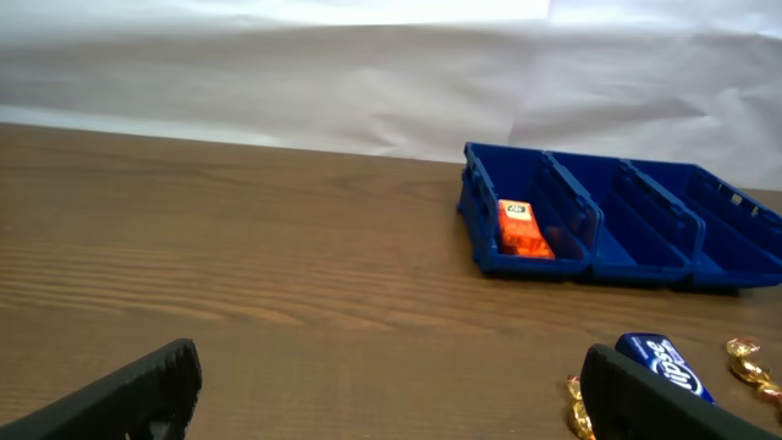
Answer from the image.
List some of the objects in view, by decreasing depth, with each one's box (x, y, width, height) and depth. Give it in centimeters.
1. blue plastic bin: [552, 153, 151, 129], 42.2 cm
2. blue plastic bin: [632, 160, 150, 127], 41.8 cm
3. blue plastic bin: [458, 143, 144, 132], 40.1 cm
4. orange snack packet: [499, 199, 56, 60], 39.2 cm
5. gold wrapped candy: [726, 339, 56, 70], 31.6 cm
6. blue snack packet: [615, 332, 101, 71], 29.8 cm

